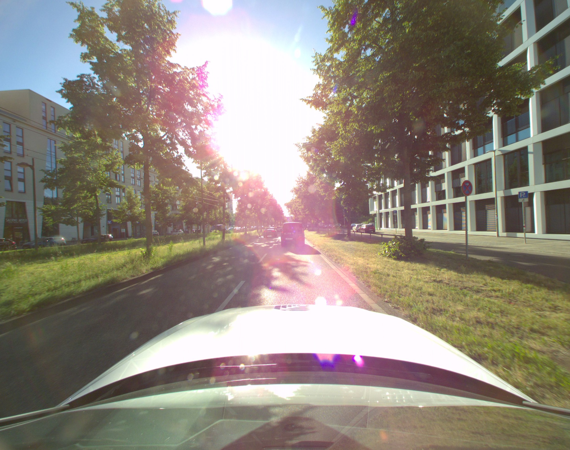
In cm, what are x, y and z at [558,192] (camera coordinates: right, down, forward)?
(1757, -203, 1391)

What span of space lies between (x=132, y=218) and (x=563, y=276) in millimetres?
48417

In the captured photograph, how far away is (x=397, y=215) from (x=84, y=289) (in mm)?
37653

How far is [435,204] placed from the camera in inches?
995

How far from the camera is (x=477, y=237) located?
17815 millimetres

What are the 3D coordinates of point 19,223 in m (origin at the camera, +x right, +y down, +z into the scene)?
(-41.85, -0.10, 33.12)

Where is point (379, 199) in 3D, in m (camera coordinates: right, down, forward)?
(17.75, -4.74, 41.68)

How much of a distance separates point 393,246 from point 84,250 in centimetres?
2022

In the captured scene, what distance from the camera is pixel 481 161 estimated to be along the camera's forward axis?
63.5ft

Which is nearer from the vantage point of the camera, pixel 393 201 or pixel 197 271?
pixel 197 271

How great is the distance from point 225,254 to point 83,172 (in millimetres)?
14640

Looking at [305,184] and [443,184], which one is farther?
[305,184]

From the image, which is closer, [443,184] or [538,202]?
[538,202]

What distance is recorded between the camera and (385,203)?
128ft

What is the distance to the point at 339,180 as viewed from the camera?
18678 millimetres

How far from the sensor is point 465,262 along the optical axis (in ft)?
24.3

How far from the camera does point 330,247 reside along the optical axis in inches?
506

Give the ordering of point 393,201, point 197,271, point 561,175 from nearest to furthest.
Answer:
point 197,271
point 561,175
point 393,201

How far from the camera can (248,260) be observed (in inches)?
367

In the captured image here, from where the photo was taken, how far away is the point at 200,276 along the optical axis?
6.50 meters

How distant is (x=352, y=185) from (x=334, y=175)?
6.35ft

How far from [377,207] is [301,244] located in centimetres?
3154

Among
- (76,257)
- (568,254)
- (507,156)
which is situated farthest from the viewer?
(507,156)
